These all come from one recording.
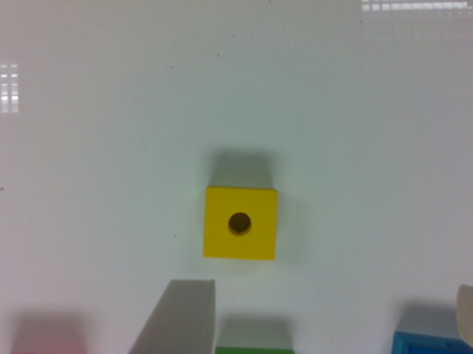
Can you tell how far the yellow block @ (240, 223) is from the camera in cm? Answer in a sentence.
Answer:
It's 32.8cm away.
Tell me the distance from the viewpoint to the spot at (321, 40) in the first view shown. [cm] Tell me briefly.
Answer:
Looks like 34.2cm.
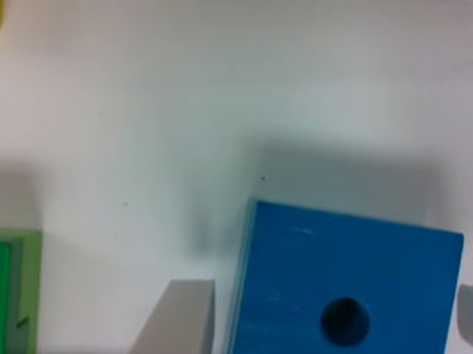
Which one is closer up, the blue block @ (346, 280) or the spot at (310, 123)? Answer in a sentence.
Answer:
I'd say the blue block @ (346, 280).
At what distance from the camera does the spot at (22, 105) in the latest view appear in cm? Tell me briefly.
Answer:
16.8cm, roughly.
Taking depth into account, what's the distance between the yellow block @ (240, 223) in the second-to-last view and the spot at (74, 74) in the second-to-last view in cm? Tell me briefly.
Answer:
Somewhere around 16.6cm.
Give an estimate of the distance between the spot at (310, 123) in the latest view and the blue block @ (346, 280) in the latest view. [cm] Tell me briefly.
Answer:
Roughly 6.2cm in a straight line.
